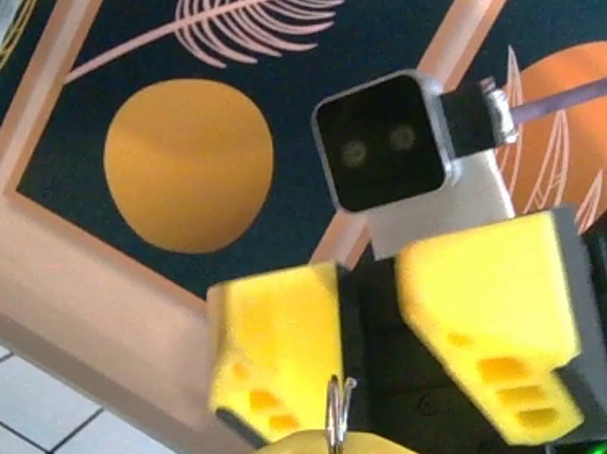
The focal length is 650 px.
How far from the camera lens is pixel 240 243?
66.2cm

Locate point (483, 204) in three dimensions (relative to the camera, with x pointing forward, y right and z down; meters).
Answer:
(0.209, 0.058, -0.007)

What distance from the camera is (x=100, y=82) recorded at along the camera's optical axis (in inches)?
26.16

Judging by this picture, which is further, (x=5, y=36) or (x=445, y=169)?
(x=5, y=36)

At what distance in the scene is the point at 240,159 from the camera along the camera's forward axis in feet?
2.139

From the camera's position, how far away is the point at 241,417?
6.52 inches

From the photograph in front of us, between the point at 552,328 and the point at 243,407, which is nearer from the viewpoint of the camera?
the point at 552,328

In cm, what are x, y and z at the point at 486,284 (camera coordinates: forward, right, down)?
(12.6, 3.6, 1.1)

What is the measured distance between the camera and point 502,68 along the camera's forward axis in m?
0.603

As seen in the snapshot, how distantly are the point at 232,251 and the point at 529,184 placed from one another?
29.9 cm

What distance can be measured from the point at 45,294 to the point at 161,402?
170mm

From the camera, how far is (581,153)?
0.601 meters

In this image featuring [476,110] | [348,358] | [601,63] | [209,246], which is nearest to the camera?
[348,358]

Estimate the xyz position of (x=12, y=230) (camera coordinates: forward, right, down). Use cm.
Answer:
(69.8, -31.0, 0.4)

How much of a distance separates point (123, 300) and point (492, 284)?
610 mm

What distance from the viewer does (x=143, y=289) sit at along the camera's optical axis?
683mm

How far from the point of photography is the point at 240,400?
6.32 inches

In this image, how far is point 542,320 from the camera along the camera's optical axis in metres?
0.125

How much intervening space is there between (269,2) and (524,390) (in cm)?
55.8

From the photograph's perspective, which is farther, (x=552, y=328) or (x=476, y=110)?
(x=476, y=110)

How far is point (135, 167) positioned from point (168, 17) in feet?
0.505

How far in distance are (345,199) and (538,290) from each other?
0.343 feet

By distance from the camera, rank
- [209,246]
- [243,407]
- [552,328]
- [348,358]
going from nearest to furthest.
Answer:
1. [552,328]
2. [243,407]
3. [348,358]
4. [209,246]
